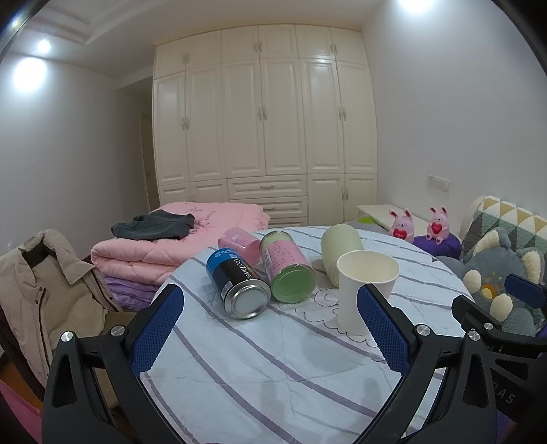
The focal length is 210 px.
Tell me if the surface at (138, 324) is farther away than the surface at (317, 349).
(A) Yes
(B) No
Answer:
(B) No
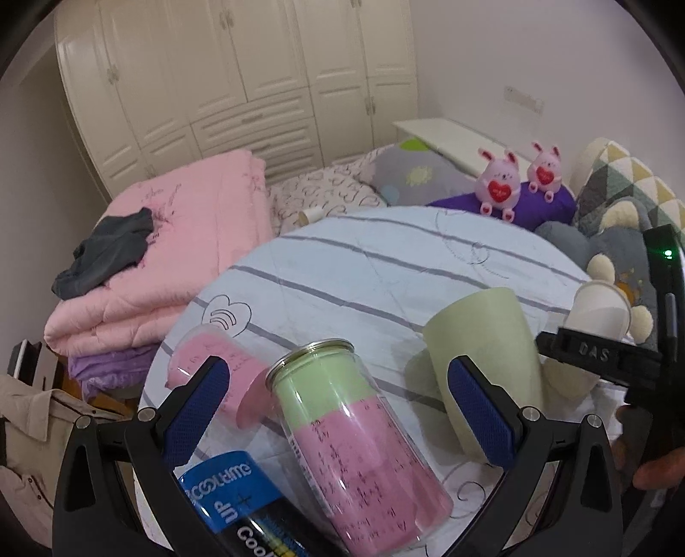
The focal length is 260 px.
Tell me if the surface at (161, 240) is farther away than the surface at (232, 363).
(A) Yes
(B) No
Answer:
(A) Yes
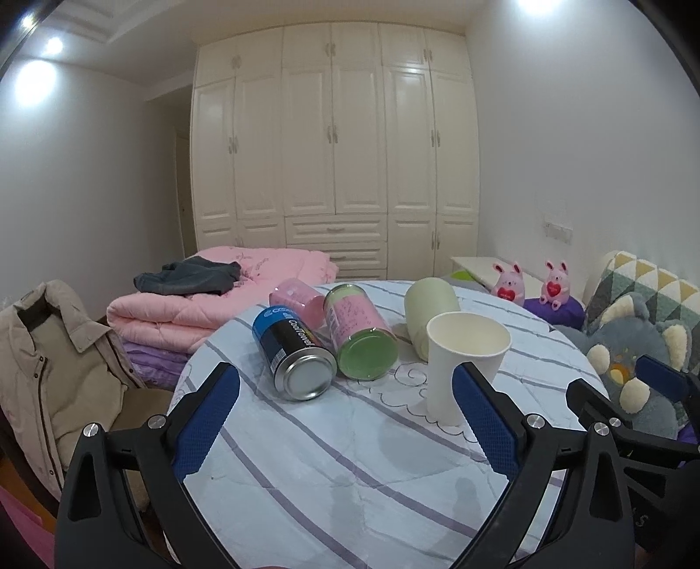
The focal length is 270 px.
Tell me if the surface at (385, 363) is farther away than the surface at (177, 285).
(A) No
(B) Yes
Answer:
(A) No
